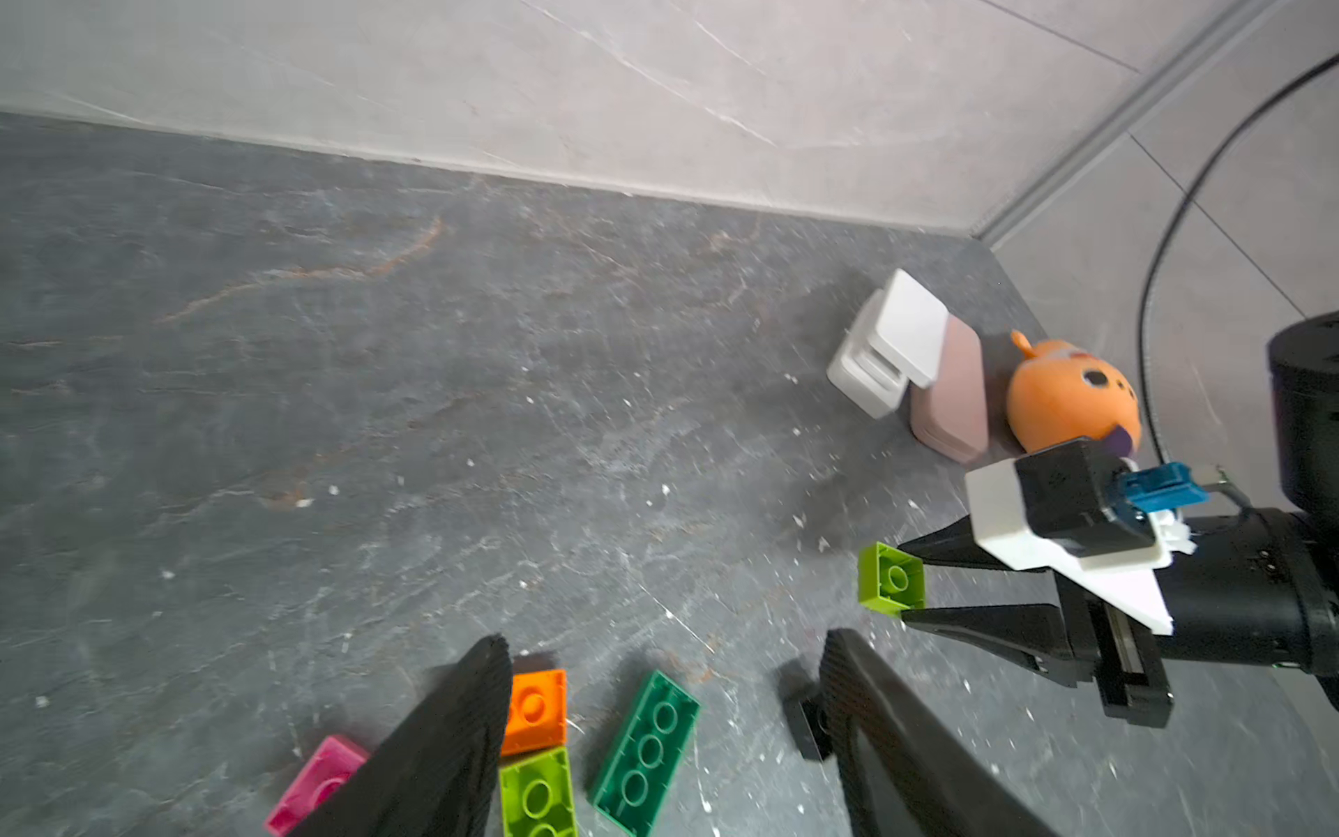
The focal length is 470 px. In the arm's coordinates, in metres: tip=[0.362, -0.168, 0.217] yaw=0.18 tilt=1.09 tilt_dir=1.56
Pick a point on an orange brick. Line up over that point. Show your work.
Orange brick: at (533, 709)
Going straight down, the gripper lands at: (546, 707)
Gap right in the image ≈ -0.006 m
Gap up in the image ≈ -0.001 m
Image right, in the arm's axes = (cos(yaw), sin(yaw)) = (cos(0.18), sin(0.18)) = (0.984, 0.179)
Image up, in the arm's axes = (-sin(yaw), cos(yaw)) = (-0.179, 0.984)
Move = gap right · image right + gap up · image up = -0.006 · (0.984, 0.179) + (-0.001) · (-0.179, 0.984) = (-0.006, -0.002) m
New position = tip + move = (0.362, -0.168) + (-0.006, -0.002) = (0.356, -0.170) m
Length of the move = √((-0.006)² + (-0.002)²) = 0.006 m
Lined up before the move (within 0.02 m)? 0.006 < 0.02, so yes
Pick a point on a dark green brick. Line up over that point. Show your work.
Dark green brick: at (646, 749)
Going straight down, the gripper lands at: (546, 707)
Gap right in the image ≈ 0.055 m
Gap up in the image ≈ -0.018 m
Image right, in the arm's axes = (cos(yaw), sin(yaw)) = (cos(0.18), sin(0.18)) = (0.984, 0.179)
Image up, in the arm's axes = (-sin(yaw), cos(yaw)) = (-0.179, 0.984)
Move = gap right · image right + gap up · image up = 0.055 · (0.984, 0.179) + (-0.018) · (-0.179, 0.984) = (0.057, -0.008) m
New position = tip + move = (0.362, -0.168) + (0.057, -0.008) = (0.419, -0.176) m
Length of the move = √(0.057² + (-0.008)²) = 0.058 m
Lined up before the move (within 0.02 m)? 0.058 ≥ 0.02, so no
